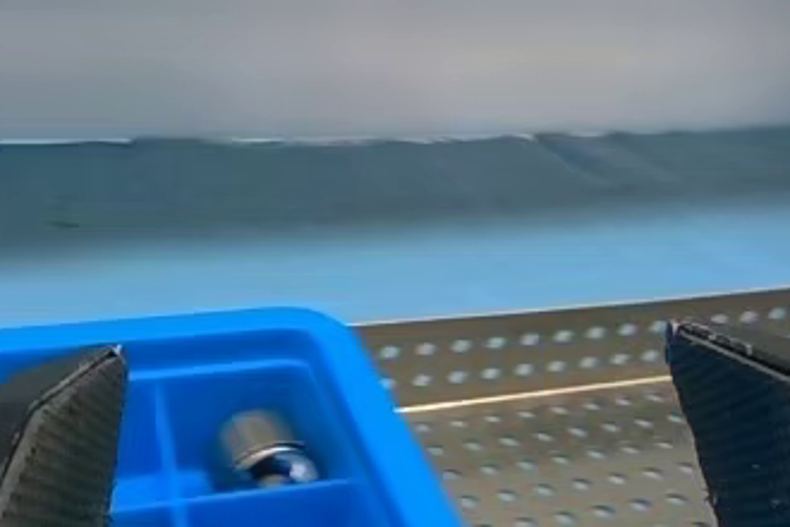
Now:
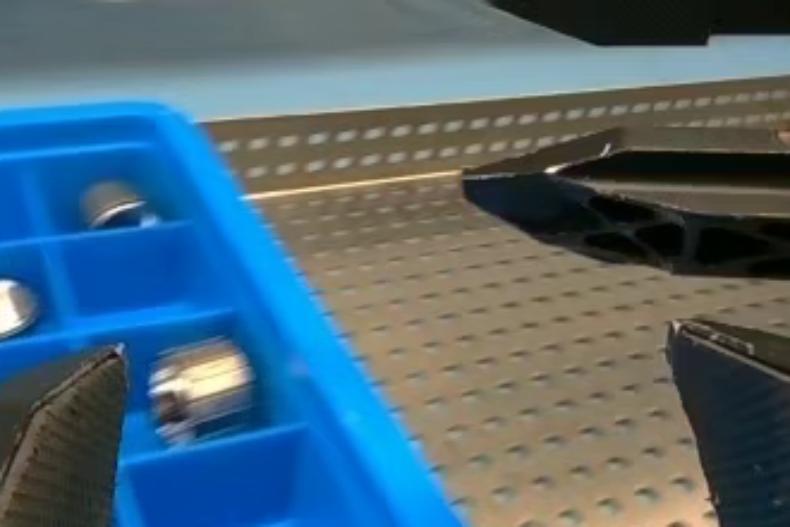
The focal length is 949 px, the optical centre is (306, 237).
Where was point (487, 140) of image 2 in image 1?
hidden
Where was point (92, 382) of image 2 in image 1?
on the gripper
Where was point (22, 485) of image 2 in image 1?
on the gripper
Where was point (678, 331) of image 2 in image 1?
on the gripper
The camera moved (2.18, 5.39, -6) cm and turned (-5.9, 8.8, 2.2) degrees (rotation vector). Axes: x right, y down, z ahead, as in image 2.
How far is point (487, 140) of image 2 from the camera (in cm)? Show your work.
In image 1: hidden, so can't triangulate
Estimated depth: about 56.6 cm
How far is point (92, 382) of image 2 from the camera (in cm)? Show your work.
In image 1: it moves with the camera, so can't triangulate
Estimated depth: about 9.3 cm
